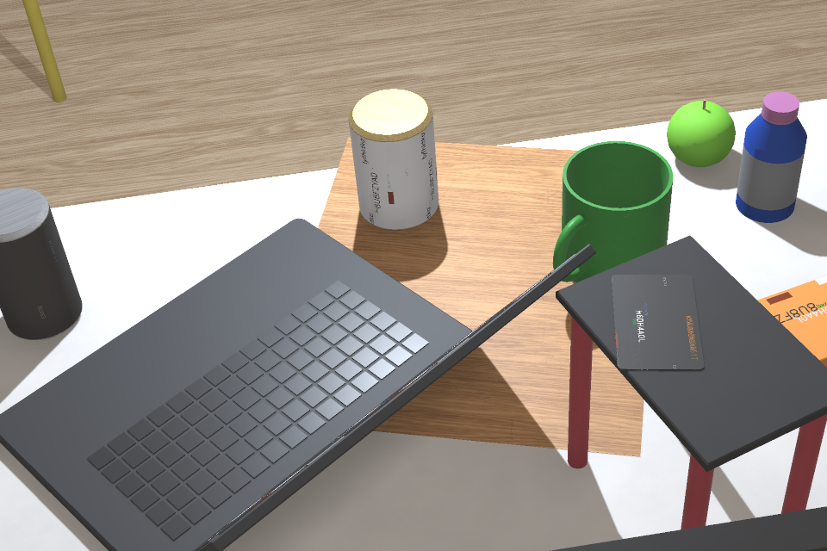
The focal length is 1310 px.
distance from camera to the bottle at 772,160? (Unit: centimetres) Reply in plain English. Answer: The bottle at 772,160 appears at a camera distance of 112.1 cm.
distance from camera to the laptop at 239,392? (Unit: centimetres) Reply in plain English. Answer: The laptop at 239,392 appears at a camera distance of 104.8 cm.
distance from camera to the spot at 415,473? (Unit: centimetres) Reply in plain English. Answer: The spot at 415,473 appears at a camera distance of 99.2 cm.
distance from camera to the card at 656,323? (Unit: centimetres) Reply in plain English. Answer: The card at 656,323 appears at a camera distance of 85.1 cm.
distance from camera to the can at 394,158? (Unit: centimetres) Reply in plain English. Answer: The can at 394,158 appears at a camera distance of 113.1 cm.
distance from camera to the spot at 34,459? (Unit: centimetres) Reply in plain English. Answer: The spot at 34,459 appears at a camera distance of 101.1 cm.
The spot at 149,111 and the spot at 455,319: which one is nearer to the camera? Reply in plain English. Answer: Of the spot at 149,111 and the spot at 455,319, the camera is closer to the spot at 455,319.
